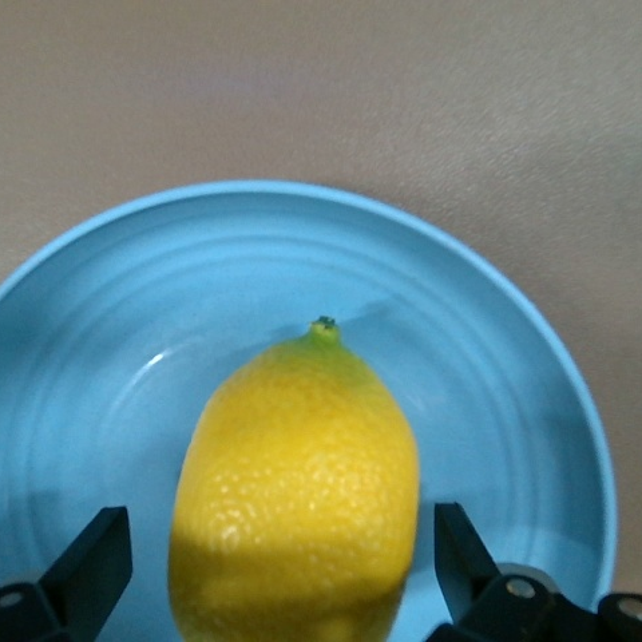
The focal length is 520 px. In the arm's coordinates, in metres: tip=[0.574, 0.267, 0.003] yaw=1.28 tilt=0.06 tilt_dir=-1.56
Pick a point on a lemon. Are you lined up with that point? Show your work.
Lemon: at (294, 491)
Spot straight below the gripper: (285, 502)
Gap right in the picture: about 0.009 m
Gap up in the picture: about 0.032 m
Picture right, in the arm's axes = (cos(yaw), sin(yaw)) = (cos(1.28), sin(1.28)) = (0.287, 0.958)
Picture up, in the arm's axes = (-sin(yaw), cos(yaw)) = (-0.958, 0.287)
Move = gap right * picture right + gap up * picture up = 0.009 * (0.287, 0.958) + 0.032 * (-0.958, 0.287) = (-0.028, 0.018) m
New position = tip + move = (0.574, 0.267) + (-0.028, 0.018) = (0.546, 0.285) m
Distance to move = sqrt((-0.028)^2 + 0.018^2) = 0.033 m
Lined up (within 0.02 m)? 0.033 >= 0.02, so no
